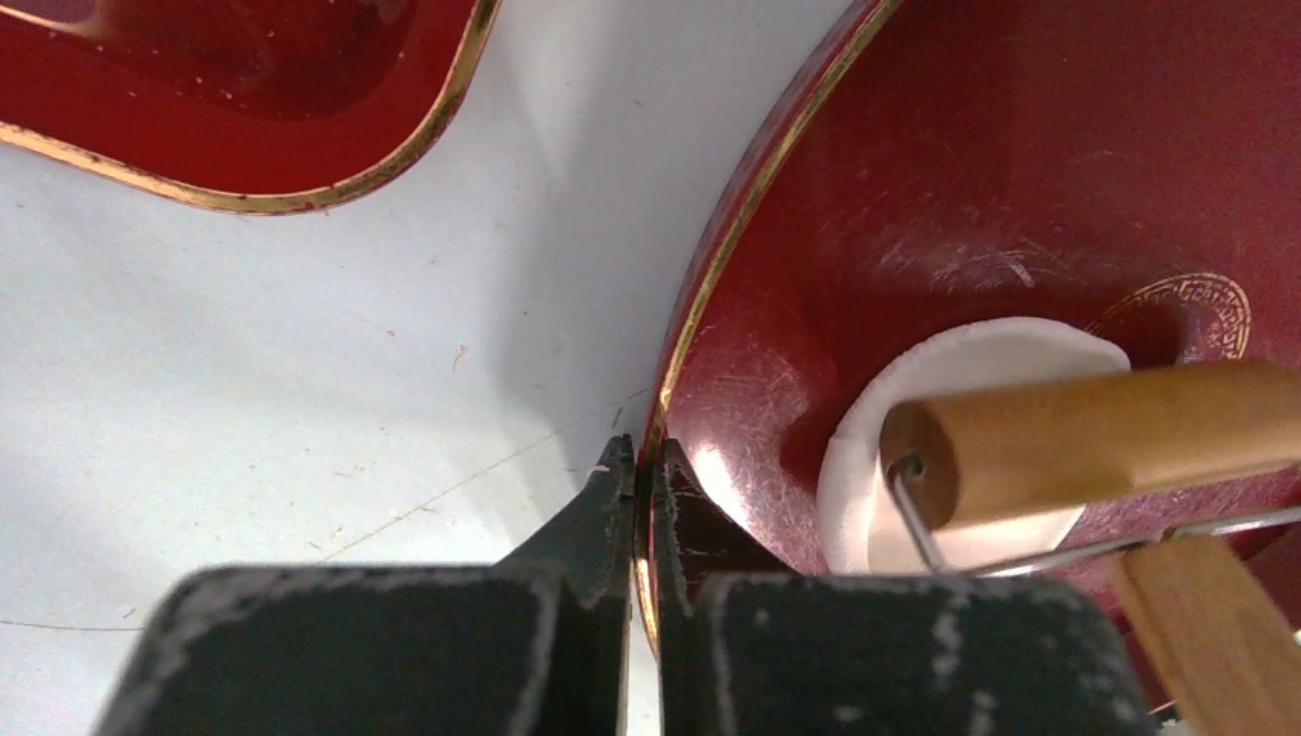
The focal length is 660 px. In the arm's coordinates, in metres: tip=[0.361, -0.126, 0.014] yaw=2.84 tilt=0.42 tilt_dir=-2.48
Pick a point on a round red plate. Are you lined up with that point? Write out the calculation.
Round red plate: at (982, 184)
Going straight down, the gripper lands at: (647, 451)
Offset right in the image ~ 0.071 m
Offset up in the image ~ 0.056 m
Image right, in the arm's axes = (cos(yaw), sin(yaw)) = (cos(2.84), sin(2.84)) = (-0.955, 0.297)
Image up, in the arm's axes = (-sin(yaw), cos(yaw)) = (-0.297, -0.955)
Move = offset right * image right + offset up * image up = 0.071 * (-0.955, 0.297) + 0.056 * (-0.297, -0.955) = (-0.084, -0.032) m
Goal = tip + move = (0.361, -0.126) + (-0.084, -0.032) = (0.277, -0.158) m
Length of the move = sqrt((-0.084)**2 + (-0.032)**2) = 0.090 m
Lined up (within 0.02 m)? 0.090 >= 0.02, so no
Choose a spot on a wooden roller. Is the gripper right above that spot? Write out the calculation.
Wooden roller: at (1090, 437)
Going straight down, the gripper lands at: (647, 451)
Offset right in the image ~ 0.088 m
Offset up in the image ~ 0.009 m
Image right, in the arm's axes = (cos(yaw), sin(yaw)) = (cos(2.84), sin(2.84)) = (-0.955, 0.297)
Image up, in the arm's axes = (-sin(yaw), cos(yaw)) = (-0.297, -0.955)
Move = offset right * image right + offset up * image up = 0.088 * (-0.955, 0.297) + 0.009 * (-0.297, -0.955) = (-0.087, 0.018) m
Goal = tip + move = (0.361, -0.126) + (-0.087, 0.018) = (0.274, -0.108) m
Length of the move = sqrt((-0.087)**2 + 0.018**2) = 0.089 m
Lined up (within 0.02 m)? 0.089 >= 0.02, so no
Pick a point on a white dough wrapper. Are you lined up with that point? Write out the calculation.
White dough wrapper: at (982, 345)
Going straight down, the gripper lands at: (647, 451)
Offset right in the image ~ 0.078 m
Offset up in the image ~ 0.019 m
Image right, in the arm's axes = (cos(yaw), sin(yaw)) = (cos(2.84), sin(2.84)) = (-0.955, 0.297)
Image up, in the arm's axes = (-sin(yaw), cos(yaw)) = (-0.297, -0.955)
Move = offset right * image right + offset up * image up = 0.078 * (-0.955, 0.297) + 0.019 * (-0.297, -0.955) = (-0.080, 0.005) m
Goal = tip + move = (0.361, -0.126) + (-0.080, 0.005) = (0.281, -0.121) m
Length of the move = sqrt((-0.080)**2 + 0.005**2) = 0.080 m
Lined up (within 0.02 m)? 0.080 >= 0.02, so no
